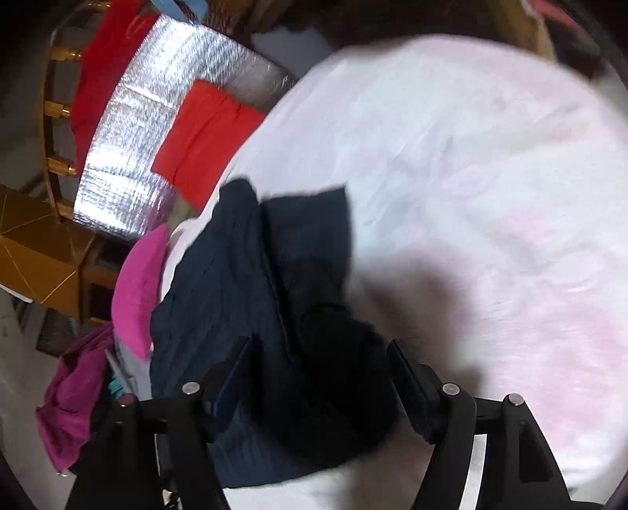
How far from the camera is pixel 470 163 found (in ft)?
0.462

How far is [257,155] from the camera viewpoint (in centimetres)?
48.7

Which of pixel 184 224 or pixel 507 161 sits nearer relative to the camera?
pixel 507 161

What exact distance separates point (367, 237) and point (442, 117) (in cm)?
13.9

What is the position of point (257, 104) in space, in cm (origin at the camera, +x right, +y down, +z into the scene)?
(-23.9, -68.7, 77.2)

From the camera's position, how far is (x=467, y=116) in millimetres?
148

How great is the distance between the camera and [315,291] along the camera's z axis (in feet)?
0.576

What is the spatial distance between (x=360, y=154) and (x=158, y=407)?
0.266 m

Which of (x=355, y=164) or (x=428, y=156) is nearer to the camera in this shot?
(x=428, y=156)

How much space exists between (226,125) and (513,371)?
876mm

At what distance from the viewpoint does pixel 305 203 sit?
0.237m

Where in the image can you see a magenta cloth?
(71, 400)

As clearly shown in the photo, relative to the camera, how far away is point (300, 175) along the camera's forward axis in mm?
309

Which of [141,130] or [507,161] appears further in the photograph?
[141,130]

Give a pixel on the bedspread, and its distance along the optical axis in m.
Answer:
[491,196], 0.126 m

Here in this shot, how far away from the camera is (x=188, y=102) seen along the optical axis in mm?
633

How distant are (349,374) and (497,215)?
0.458 ft

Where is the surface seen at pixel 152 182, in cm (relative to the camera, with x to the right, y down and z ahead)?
(-73.0, -41.0, 83.1)

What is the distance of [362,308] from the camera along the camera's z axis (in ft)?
0.592
